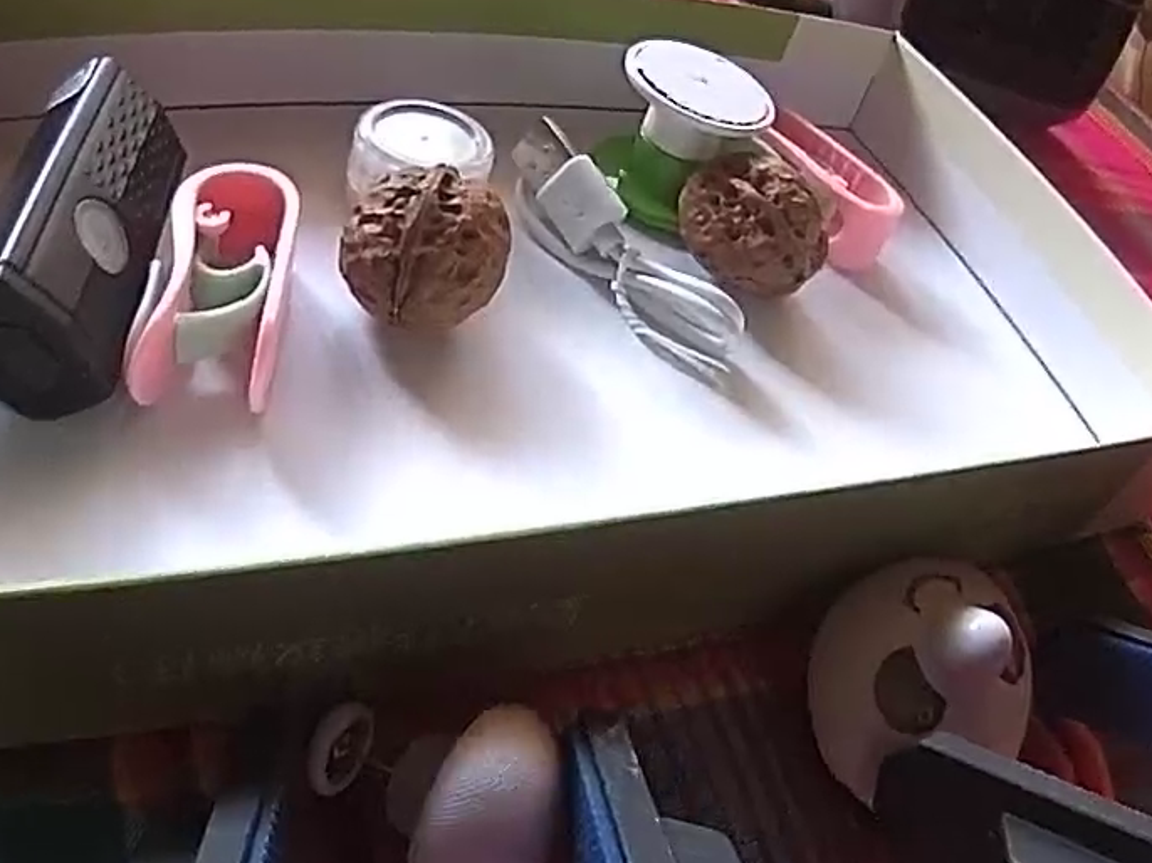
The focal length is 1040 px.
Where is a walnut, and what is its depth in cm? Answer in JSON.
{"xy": [425, 245], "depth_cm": 16.5}
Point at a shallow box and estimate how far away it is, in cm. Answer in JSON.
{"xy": [163, 586], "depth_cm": 10.0}
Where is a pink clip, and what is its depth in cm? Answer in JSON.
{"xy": [864, 200], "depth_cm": 21.4}
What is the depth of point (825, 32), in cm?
24.4
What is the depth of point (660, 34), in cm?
23.2
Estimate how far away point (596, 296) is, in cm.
19.9
